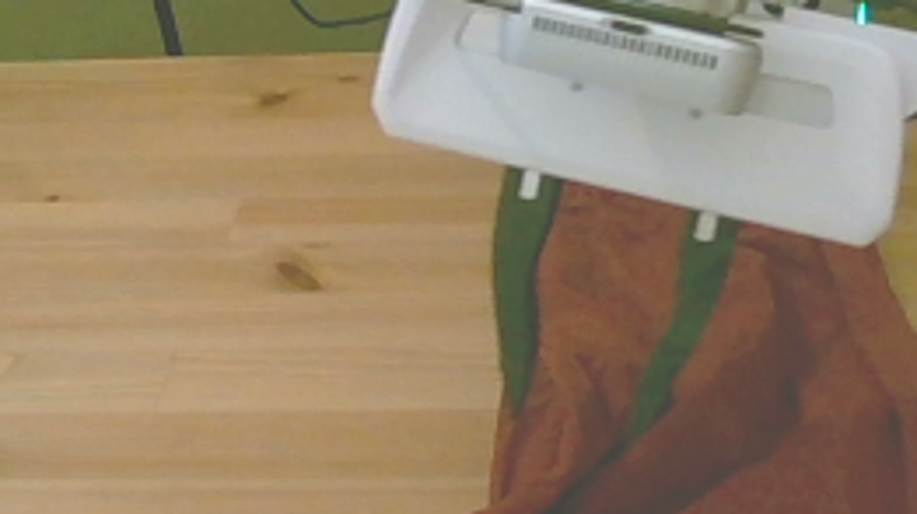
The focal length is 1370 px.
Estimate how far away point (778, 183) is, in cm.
50.4
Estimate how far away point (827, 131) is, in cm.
49.8
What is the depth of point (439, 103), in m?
0.525
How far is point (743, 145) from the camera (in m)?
0.505
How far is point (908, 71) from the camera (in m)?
0.504
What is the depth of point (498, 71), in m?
0.519
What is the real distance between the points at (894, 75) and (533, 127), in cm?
13.5
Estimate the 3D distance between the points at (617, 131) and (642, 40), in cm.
3.5
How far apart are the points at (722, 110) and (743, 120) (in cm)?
0.9
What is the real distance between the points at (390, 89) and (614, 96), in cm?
8.7
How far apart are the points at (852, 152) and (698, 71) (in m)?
0.064
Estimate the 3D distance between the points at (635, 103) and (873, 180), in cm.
9.2
